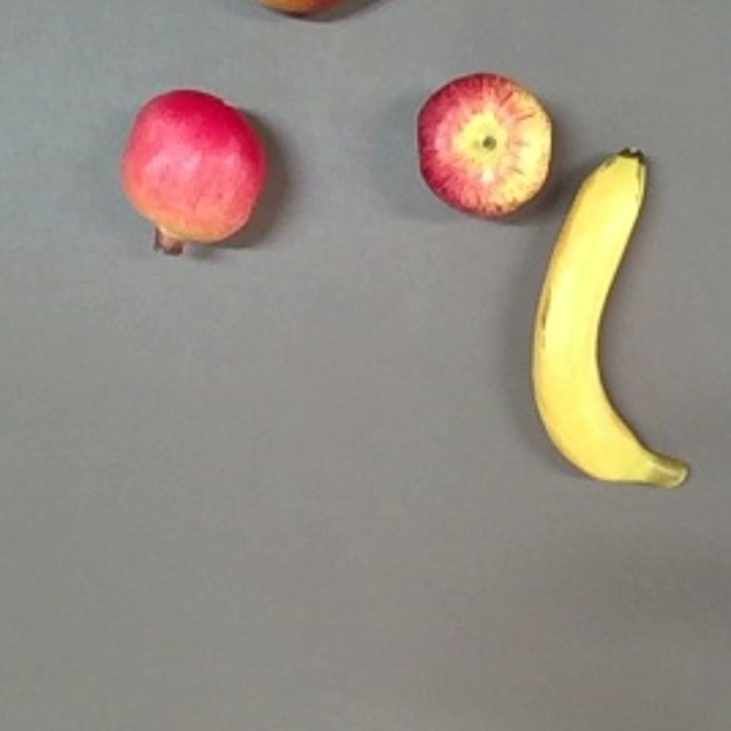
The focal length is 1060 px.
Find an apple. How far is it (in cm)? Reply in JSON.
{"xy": [484, 135], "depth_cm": 54.1}
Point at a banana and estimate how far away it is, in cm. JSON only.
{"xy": [582, 421], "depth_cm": 59.8}
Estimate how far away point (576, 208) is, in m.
0.58
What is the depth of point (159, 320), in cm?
63.1
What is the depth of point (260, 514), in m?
0.65
